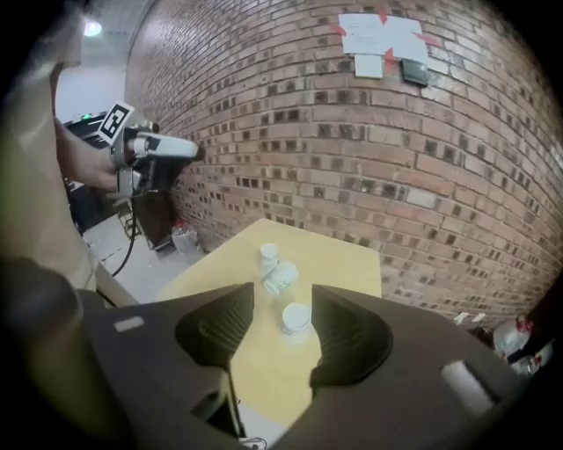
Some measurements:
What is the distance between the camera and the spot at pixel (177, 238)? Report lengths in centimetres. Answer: 115.9 cm
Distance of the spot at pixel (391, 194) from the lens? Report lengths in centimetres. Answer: 39.0 cm
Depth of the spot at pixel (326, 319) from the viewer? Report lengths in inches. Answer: 3.2 in
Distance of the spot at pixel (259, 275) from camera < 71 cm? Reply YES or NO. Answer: YES
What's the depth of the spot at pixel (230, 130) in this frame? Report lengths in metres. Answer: 0.590 m
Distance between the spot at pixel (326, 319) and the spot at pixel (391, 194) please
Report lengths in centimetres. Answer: 50.0 cm
